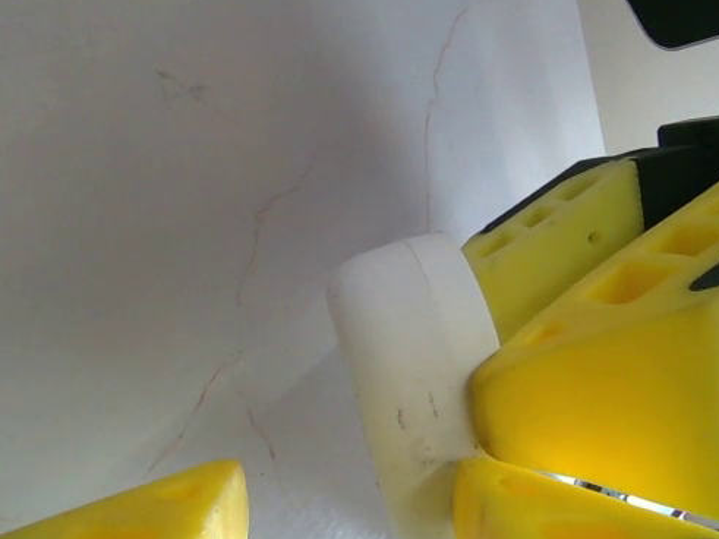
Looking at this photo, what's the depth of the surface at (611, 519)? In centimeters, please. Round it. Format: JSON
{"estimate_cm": 7}

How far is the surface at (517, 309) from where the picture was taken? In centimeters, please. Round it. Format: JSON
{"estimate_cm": 13}

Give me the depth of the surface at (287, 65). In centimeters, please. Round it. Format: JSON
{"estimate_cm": 20}

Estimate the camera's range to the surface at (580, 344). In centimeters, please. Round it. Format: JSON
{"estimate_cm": 8}

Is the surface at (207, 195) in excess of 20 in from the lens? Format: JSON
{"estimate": false}

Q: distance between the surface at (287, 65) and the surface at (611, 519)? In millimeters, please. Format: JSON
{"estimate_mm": 174}

